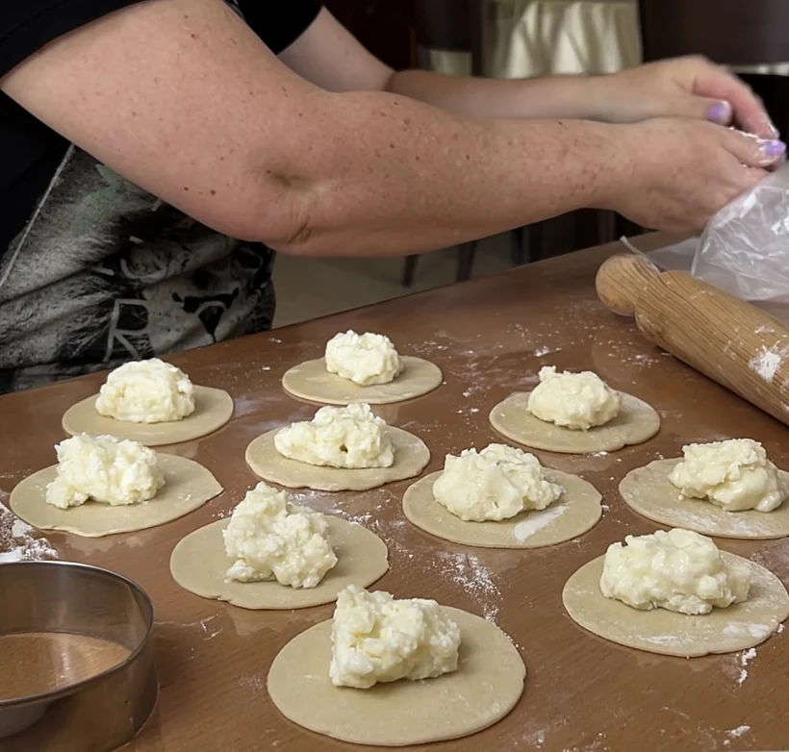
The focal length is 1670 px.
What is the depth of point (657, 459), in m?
0.941
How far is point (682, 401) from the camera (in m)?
1.017
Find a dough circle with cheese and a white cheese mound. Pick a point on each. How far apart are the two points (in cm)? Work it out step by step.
Dough circle with cheese: pixel (215, 563), depth ≈ 83.3 cm
White cheese mound: pixel (672, 574), depth ≈ 78.8 cm
Difference across the image ≈ 22.1 cm
Depth difference = 83.3 - 78.8 = 4.5 cm
Total distance = sqrt(difference across the image^2 + depth difference^2) = sqrt(22.1^2 + 4.5^2) = 22.6 cm
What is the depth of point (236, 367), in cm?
106.6
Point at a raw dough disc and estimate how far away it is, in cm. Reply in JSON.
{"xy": [402, 697], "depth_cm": 74.3}
